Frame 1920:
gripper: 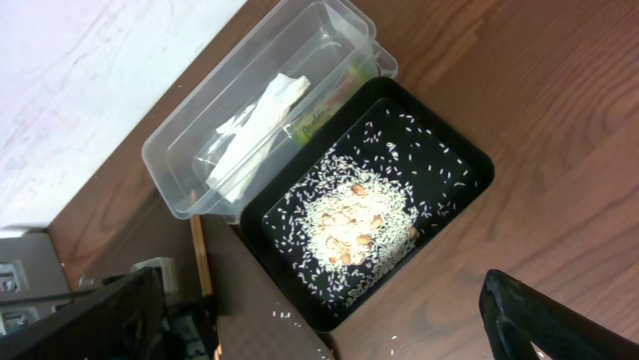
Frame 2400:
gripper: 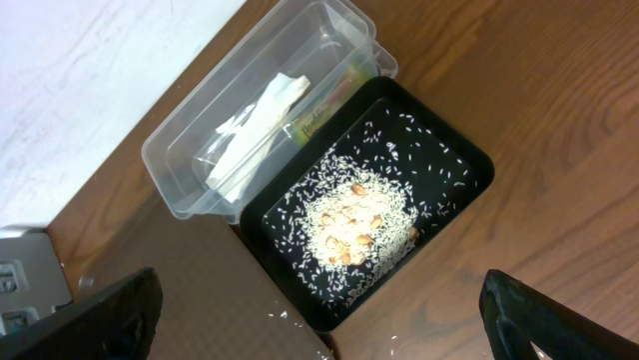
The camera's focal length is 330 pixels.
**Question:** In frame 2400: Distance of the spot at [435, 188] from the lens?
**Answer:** 38.3cm

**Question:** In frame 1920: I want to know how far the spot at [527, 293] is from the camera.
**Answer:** 7.6cm

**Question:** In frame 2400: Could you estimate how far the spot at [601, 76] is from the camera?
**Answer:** 34.5cm

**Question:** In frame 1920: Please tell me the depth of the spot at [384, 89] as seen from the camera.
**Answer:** 41.6cm

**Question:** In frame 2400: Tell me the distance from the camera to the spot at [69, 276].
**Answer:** 57.4cm

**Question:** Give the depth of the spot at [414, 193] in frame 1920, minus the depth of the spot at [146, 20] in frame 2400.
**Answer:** -8.4cm

